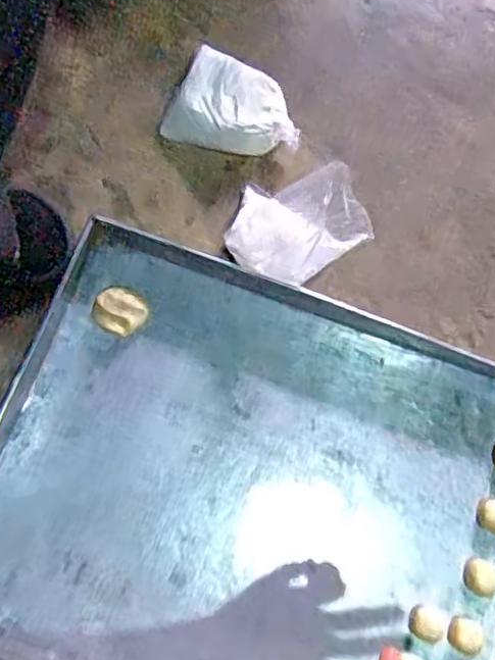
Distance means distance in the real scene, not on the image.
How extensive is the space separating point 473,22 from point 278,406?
483 mm

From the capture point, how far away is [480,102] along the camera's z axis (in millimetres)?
662

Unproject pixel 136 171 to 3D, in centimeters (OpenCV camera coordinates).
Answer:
(-11.6, -16.5, 61.9)

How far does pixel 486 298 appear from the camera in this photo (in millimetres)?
640

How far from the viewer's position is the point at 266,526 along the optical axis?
590 mm

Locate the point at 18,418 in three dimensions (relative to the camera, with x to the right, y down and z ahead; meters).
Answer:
(-0.218, 0.084, 0.574)

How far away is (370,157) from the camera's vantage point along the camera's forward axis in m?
0.659

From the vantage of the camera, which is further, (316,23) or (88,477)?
(316,23)

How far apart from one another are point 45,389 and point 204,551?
0.214 metres

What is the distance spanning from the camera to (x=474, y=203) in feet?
2.160

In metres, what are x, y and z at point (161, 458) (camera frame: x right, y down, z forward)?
(-0.083, 0.123, 0.589)

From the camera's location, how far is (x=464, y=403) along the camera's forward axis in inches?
24.16

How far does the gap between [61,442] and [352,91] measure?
48.3cm

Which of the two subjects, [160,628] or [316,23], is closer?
[160,628]

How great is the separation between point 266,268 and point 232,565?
27.9 centimetres

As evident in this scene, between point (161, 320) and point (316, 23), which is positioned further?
point (316, 23)

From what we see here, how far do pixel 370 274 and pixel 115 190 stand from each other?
0.910 feet

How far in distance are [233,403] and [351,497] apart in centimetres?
14.4

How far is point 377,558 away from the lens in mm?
593

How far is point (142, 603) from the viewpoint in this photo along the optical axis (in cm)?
56.9

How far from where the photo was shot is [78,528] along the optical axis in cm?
57.5
